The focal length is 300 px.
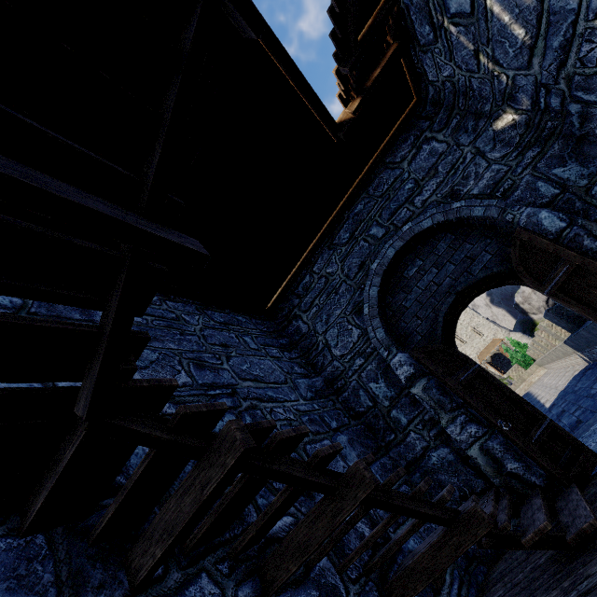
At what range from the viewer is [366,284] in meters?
6.12

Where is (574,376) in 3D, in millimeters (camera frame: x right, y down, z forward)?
(10836, 3062, 11734)

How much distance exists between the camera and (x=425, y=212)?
5.83 metres

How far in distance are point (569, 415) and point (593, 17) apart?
8.10 m

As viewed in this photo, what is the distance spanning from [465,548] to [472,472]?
2.26 metres

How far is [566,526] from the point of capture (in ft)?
10.0

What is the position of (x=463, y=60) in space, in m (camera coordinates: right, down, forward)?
(2.67, -3.86, 4.84)

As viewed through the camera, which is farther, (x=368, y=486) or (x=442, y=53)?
(x=442, y=53)

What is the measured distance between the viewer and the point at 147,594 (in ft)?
6.19

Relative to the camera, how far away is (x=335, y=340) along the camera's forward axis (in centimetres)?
637

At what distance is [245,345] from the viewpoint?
5.57 metres

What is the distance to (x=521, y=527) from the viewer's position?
331 centimetres

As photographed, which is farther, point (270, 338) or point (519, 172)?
point (270, 338)

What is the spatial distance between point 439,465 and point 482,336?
6255 cm

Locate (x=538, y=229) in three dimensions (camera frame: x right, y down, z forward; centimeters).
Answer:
(368, -105, 457)

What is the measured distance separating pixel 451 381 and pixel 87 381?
4.93 meters

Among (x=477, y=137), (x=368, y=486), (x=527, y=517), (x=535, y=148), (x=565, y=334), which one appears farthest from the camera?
(x=565, y=334)

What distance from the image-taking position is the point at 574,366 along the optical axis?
14.1m

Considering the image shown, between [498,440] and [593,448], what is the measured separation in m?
1.63

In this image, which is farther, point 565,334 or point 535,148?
point 565,334

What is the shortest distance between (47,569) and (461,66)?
758 centimetres

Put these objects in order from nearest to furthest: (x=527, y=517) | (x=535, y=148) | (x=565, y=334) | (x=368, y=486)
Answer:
(x=368, y=486) < (x=527, y=517) < (x=535, y=148) < (x=565, y=334)

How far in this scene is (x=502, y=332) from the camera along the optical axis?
5581cm
